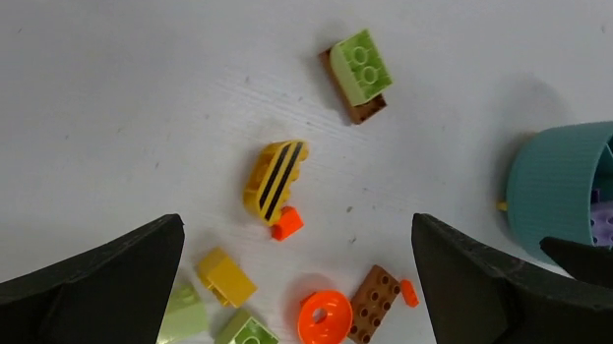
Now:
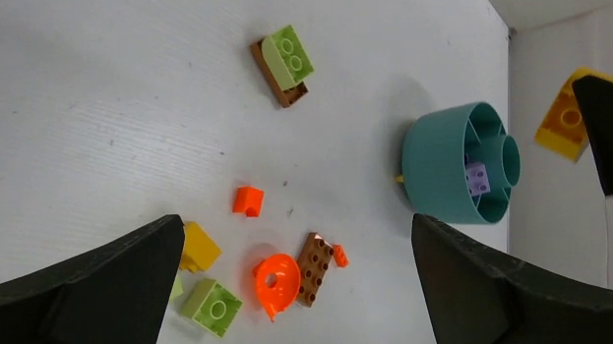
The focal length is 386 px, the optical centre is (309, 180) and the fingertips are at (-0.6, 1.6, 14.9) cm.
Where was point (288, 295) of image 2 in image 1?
[336, 335]
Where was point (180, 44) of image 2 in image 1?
[238, 58]
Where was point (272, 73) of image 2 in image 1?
[341, 85]
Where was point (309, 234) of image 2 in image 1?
[373, 267]
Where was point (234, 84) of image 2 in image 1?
[297, 97]
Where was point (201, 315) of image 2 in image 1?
out of view
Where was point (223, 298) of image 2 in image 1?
[257, 334]
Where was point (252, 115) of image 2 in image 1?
[315, 132]
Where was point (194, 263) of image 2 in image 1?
[224, 298]
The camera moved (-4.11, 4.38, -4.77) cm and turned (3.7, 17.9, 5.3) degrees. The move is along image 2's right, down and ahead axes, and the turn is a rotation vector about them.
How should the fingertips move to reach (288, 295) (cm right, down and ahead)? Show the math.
Same point in image 1: (336, 335)
Lens distortion: small
Without the rotation = (336, 335) rotated by (-3.7, -17.9, -5.3) degrees = (229, 371)
Shift in y = 371 - 295 = 76 px
Pixels from centre = 371 - 180 = 191 px
Depth = (focal length * move down - pixels from centre * move ahead) / shift = (386 * 4.38 - 191 * (-4.77)) / 76 = (1690.68 - (-911.07)) / 76 = 2601.75 / 76 = 34.2 cm
Right of the camera = (x - centre x) * depth / focal length = (288 - 309) * 34.2 / 386 = -1.9 cm
Down from the camera = (y - centre y) * depth / focal length = (295 - 180) * 34.2 / 386 = 10.2 cm
Offset = (right, down, depth) - fingertips = (-1.9, 10.2, 34.2) - (-0.6, 1.6, 14.9) = (-1.3, 8.6, 19.3) cm
Between the fingers? no
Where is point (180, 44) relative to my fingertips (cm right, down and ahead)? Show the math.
Same point in image 1: (238, 58)
Lens distortion: small
Without the rotation = (238, 58) rotated by (-3.7, -17.9, -5.3) degrees = (92, 86)
Shift in x = 92 - 180 = -88 px
Pixels from centre = 92 - 309 = -217 px
Depth = (focal length * move right - pixels from centre * move ahead) / shift = (386 * (-4.11) - (-217) * (-4.77)) / (-88) = (-1586.46 - 1035.09) / (-88) = -2621.55 / (-88) = 29.8 cm
Right of the camera = (x - centre x) * depth / focal length = (180 - 309) * 29.8 / 386 = -10.0 cm
Down from the camera = (y - centre y) * depth / focal length = (44 - 180) * 29.8 / 386 = -10.5 cm
Offset = (right, down, depth) - fingertips = (-10.0, -10.5, 29.8) - (-0.6, 1.6, 14.9) = (-9.4, -12.1, 14.9) cm
Between the fingers? no
